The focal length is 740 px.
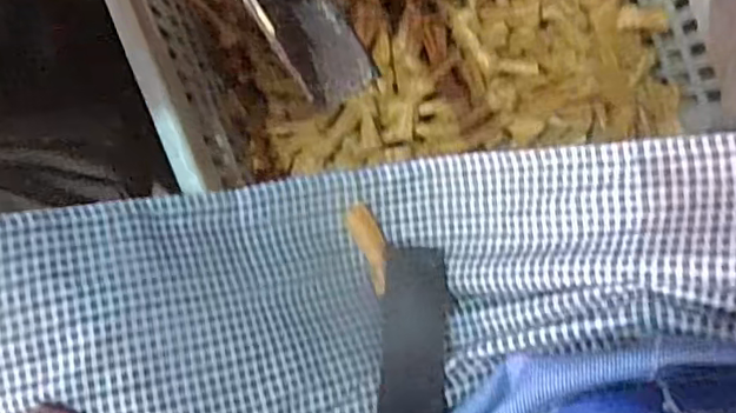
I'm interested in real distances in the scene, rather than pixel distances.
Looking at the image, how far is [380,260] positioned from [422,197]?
0.139 ft

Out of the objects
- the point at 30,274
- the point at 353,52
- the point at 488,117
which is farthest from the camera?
the point at 488,117

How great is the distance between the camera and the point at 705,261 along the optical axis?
34.0 centimetres

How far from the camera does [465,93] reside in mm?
553

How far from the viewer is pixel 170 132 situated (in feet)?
1.576

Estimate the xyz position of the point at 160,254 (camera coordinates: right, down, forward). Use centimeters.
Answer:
(-10.6, 2.5, 37.0)

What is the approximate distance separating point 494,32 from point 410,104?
8.4cm

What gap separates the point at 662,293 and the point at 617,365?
49 mm

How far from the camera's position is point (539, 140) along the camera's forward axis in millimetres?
540

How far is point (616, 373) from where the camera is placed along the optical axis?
0.312 metres

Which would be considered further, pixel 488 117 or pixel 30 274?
pixel 488 117

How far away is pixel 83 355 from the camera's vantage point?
0.336 m

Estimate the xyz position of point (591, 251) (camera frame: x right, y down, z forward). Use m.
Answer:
(0.108, 0.022, 0.371)

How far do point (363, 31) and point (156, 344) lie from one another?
0.317 m

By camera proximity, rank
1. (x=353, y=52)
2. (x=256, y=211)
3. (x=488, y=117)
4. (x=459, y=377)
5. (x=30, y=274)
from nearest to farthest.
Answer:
(x=353, y=52) < (x=30, y=274) < (x=459, y=377) < (x=256, y=211) < (x=488, y=117)

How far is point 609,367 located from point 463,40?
0.994ft

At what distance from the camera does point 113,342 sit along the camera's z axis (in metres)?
0.344

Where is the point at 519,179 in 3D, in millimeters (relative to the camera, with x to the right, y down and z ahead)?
(79, -14, 398)

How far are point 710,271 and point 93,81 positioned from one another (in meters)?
0.622

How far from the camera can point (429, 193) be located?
0.416m

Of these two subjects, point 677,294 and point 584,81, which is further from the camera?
point 584,81

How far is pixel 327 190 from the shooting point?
1.372ft
